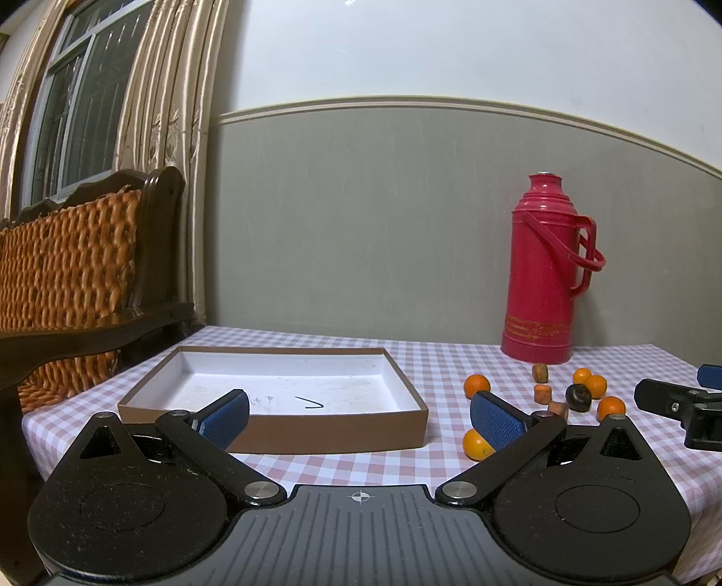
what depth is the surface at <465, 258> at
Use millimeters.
about 721 mm

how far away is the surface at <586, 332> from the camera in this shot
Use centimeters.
about 70 cm

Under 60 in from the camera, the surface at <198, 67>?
yes

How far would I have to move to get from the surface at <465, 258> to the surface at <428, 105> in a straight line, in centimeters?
about 37 cm

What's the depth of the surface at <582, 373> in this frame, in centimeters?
about 46 cm

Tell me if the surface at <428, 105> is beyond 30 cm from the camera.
yes

